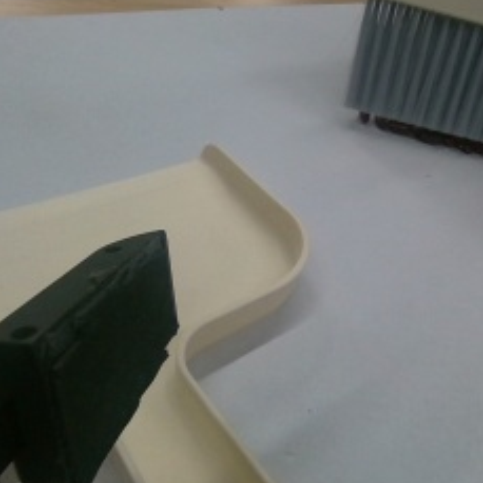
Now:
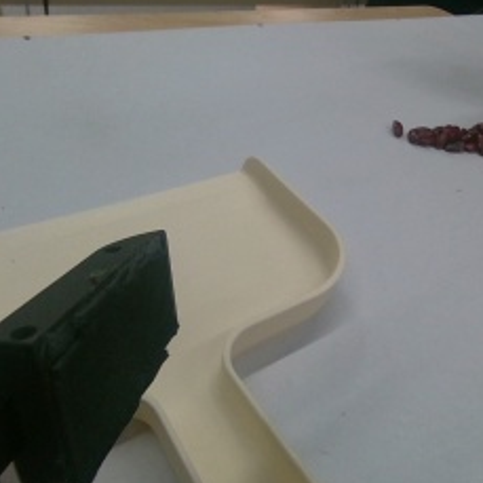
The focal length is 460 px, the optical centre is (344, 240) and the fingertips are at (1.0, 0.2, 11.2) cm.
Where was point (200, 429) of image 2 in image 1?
[153, 436]
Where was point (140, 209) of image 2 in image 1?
[89, 202]
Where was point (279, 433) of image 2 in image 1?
[238, 437]
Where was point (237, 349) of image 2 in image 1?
[194, 346]
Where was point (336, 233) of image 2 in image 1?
[299, 222]
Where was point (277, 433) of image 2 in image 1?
[236, 438]
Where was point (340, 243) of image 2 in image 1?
[304, 233]
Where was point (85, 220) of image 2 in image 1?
[27, 215]
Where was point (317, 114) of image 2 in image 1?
[278, 101]
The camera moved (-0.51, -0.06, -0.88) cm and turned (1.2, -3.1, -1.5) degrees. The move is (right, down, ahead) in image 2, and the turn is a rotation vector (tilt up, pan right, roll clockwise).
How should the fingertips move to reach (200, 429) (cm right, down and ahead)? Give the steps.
In image 1: (153, 436)
Lens distortion: small
Without the rotation = (153, 436) rotated by (-1.2, 3.1, 1.5) degrees = (175, 439)
Shift in x = 175 - 200 = -25 px
Pixels from centre = 175 - 344 = -169 px
Depth = (focal length × move right - pixels from centre × move ahead) / shift = (460 × (-0.51) - (-169) × (-0.88)) / (-25) = (-234.6 - 148.72) / (-25) = -383.32 / (-25) = 15.3 cm
Right of the camera = (x - centre x) × depth / focal length = (200 - 344) × 15.3 / 460 = -4.8 cm
Down from the camera = (y - centre y) × depth / focal length = (429 - 240) × 15.3 / 460 = 6.3 cm
Offset = (right, down, depth) - fingertips = (-4.8, 6.3, 15.3) - (1.0, 0.2, 11.2) = (-5.8, 6.1, 4.1) cm
Between the fingers? no
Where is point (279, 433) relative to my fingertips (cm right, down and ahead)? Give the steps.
In image 1: (238, 437)
Lens distortion: small
Without the rotation = (238, 437) rotated by (-1.2, 3.1, 1.5) degrees = (258, 444)
Shift in x = 258 - 279 = -21 px
Pixels from centre = 258 - 344 = -86 px
Depth = (focal length × move right - pixels from centre × move ahead) / shift = (460 × (-0.51) - (-86) × (-0.88)) / (-21) = (-234.6 - 75.68) / (-21) = -310.28 / (-21) = 14.8 cm
Right of the camera = (x - centre x) × depth / focal length = (279 - 344) × 14.8 / 460 = -2.1 cm
Down from the camera = (y - centre y) × depth / focal length = (433 - 240) × 14.8 / 460 = 6.2 cm
Offset = (right, down, depth) - fingertips = (-2.1, 6.2, 14.8) - (1.0, 0.2, 11.2) = (-3.1, 6.0, 3.6) cm
Between the fingers? no
